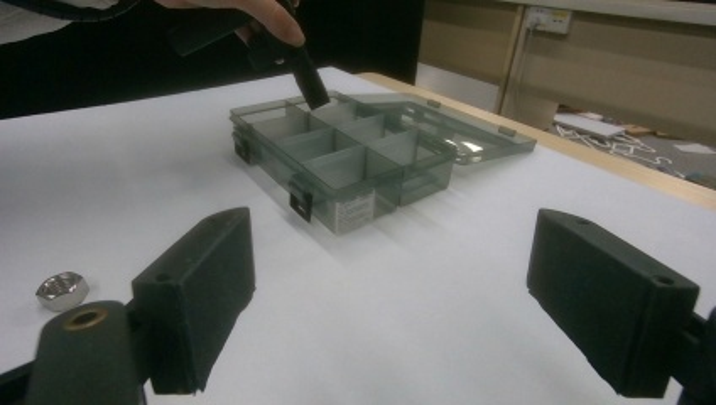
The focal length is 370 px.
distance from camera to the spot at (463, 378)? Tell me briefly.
Looking through the camera, the spot at (463, 378) is about 0.187 m away.
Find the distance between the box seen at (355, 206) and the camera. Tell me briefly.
From where the picture was taken, the box seen at (355, 206) is about 0.268 m away.
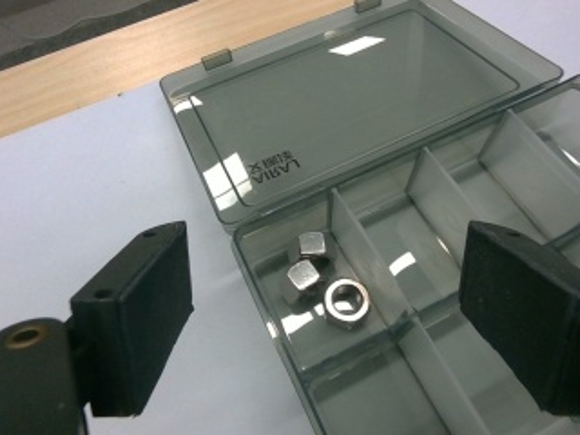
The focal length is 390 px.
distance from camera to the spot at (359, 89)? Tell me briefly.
Looking through the camera, the spot at (359, 89) is about 0.259 m away.
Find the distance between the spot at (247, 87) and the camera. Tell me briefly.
From where the picture was taken, the spot at (247, 87) is about 0.266 m away.
